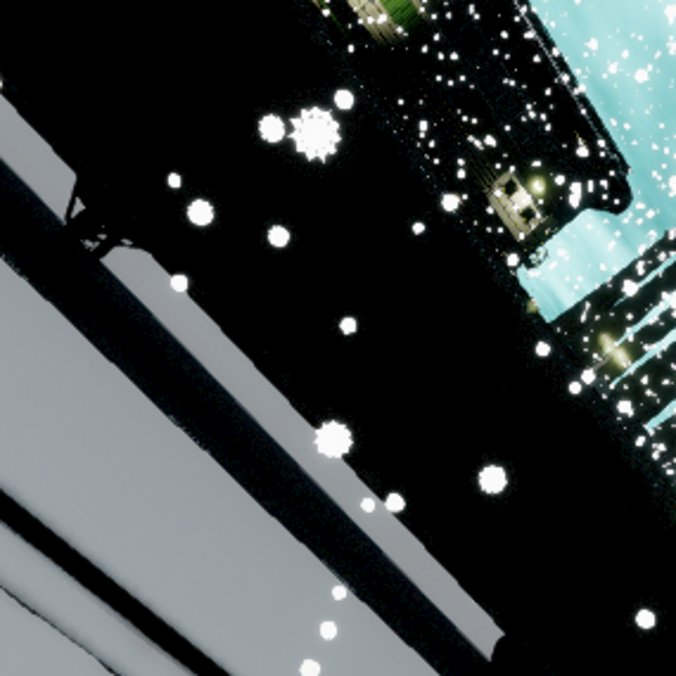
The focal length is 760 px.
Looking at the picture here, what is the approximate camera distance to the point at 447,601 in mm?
13032

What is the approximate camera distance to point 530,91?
38709mm

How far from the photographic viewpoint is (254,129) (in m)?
8.45

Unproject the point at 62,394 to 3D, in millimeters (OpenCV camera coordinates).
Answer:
(-2046, 508, 6293)

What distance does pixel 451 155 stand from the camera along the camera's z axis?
36.0 meters

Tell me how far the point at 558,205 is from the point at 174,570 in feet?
123

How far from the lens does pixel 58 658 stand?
4.34 meters

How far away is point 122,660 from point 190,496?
7.06 ft

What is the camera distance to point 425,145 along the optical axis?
39157mm

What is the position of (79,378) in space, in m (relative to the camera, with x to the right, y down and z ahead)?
(-2.06, 0.41, 6.76)

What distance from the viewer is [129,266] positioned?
40.5ft

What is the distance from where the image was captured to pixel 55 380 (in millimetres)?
6374

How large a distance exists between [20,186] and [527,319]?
6.69 m

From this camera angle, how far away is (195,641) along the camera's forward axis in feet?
16.3

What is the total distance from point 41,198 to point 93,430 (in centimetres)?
600

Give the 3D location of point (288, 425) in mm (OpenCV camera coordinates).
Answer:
(-759, 1556, 13025)

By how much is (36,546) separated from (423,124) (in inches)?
516
